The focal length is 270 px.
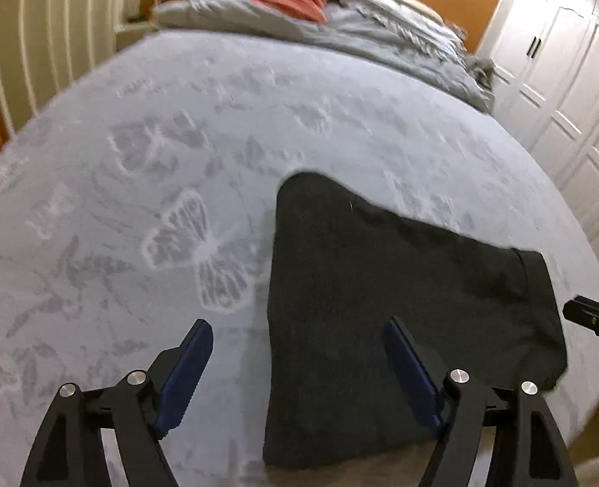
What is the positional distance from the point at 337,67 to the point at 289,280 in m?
0.74

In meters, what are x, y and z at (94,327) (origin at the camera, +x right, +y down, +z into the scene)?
(-0.146, 0.058, 0.142)

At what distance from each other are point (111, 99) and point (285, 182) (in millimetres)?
375

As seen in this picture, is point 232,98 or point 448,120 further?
point 448,120

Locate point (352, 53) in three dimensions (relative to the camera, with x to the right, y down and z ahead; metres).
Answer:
(0.214, -0.770, 0.867)

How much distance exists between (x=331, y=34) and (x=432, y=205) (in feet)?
3.16

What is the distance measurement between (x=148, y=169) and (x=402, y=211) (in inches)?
11.24

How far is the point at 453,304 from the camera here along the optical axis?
0.21 m

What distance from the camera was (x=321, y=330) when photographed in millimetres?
163

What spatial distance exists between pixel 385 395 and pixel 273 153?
26.9cm

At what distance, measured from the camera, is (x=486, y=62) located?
4.601ft

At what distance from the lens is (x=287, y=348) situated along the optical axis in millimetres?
153

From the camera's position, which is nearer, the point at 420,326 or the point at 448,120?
the point at 420,326

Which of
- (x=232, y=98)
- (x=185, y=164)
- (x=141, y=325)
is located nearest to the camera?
(x=141, y=325)

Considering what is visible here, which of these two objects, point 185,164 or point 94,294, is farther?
point 185,164

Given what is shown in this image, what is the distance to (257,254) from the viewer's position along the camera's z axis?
212 mm

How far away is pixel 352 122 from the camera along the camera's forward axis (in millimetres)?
412

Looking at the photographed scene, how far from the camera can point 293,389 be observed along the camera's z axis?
5.43 inches

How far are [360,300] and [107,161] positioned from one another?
0.30 m

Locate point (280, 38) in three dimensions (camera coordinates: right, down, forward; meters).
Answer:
(-0.069, -0.787, 0.804)

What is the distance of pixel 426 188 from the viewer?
1.120 feet

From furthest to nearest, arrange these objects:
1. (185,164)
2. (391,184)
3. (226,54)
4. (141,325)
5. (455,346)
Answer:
(226,54) → (391,184) → (185,164) → (455,346) → (141,325)

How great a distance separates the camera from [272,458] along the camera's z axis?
118 millimetres
